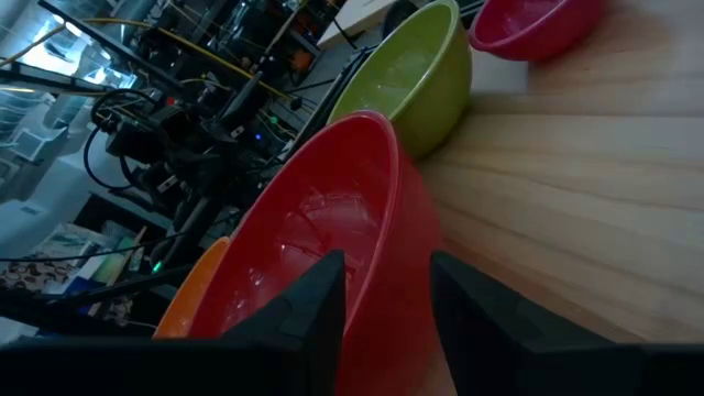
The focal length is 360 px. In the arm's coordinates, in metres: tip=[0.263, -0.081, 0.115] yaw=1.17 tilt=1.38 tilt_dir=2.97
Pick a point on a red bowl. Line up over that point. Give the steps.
Red bowl: at (345, 201)
Going straight down, the gripper lands at: (582, 381)
Error right in the image ≈ -0.096 m
Error up in the image ≈ 0.173 m
Image right, in the arm's axes = (cos(yaw), sin(yaw)) = (cos(1.17), sin(1.17)) = (0.390, 0.921)
Image up, in the arm's axes = (-sin(yaw), cos(yaw)) = (-0.921, 0.390)
Move = error right * image right + error up * image up = -0.096 * (0.390, 0.921) + 0.173 * (-0.921, 0.390) = (-0.197, -0.021) m
Target = tip + move = (0.263, -0.081) + (-0.197, -0.021) = (0.066, -0.102) m
Length of the move = sqrt((-0.197)^2 + (-0.021)^2) = 0.198 m
Lined up before the move (within 0.02 m)? 0.198 >= 0.02, so no
